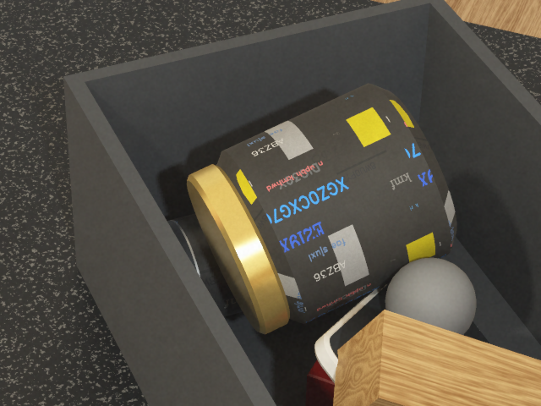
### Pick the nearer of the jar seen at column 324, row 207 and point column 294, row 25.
the jar seen at column 324, row 207

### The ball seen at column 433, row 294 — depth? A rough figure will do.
around 74cm

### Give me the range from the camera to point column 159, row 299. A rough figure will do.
around 75cm

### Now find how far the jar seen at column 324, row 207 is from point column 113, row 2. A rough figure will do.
around 39cm

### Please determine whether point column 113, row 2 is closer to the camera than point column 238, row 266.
nope

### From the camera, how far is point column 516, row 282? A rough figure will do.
around 86cm

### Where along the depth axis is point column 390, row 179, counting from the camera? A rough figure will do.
around 74cm

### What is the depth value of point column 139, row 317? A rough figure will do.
around 79cm

